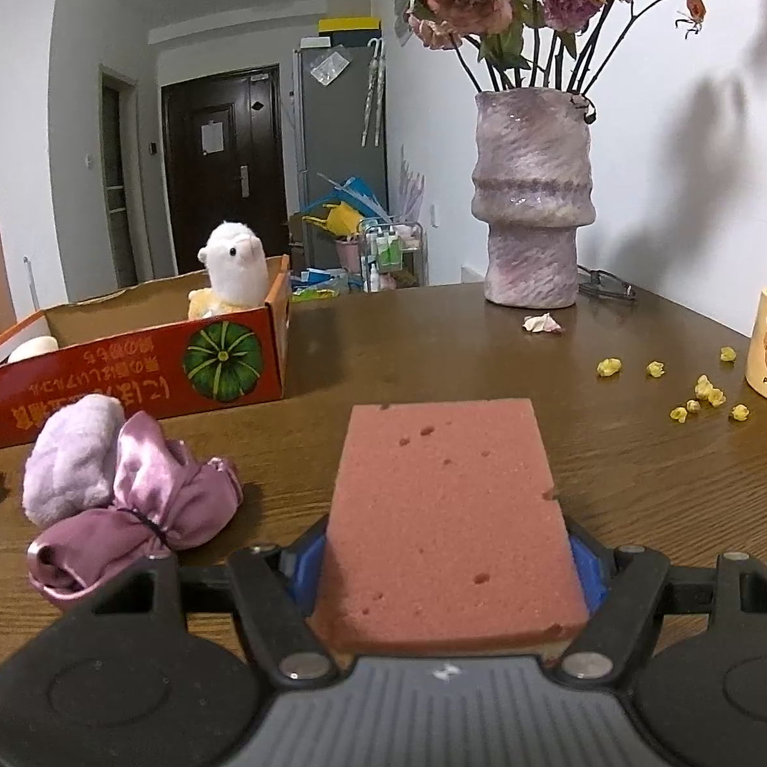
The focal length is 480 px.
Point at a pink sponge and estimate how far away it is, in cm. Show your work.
Location: (448, 544)
Edge pixels: (327, 532), (562, 522)
Apparent size = sqrt((562 - 327)^2 + (532 - 522)^2) = 235 px
Actual size: about 6.1 cm
Depth = focal length * actual size / apparent size = 480 * 6.1 / 235 = 12.5 cm
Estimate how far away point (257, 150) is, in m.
3.804
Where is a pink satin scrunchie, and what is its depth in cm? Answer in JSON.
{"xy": [172, 503], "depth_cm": 17.5}
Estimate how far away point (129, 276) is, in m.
3.117
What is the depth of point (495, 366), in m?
0.370
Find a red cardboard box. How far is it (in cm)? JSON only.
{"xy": [129, 346], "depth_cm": 27.4}
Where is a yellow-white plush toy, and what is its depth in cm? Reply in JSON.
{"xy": [233, 252], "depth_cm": 36.3}
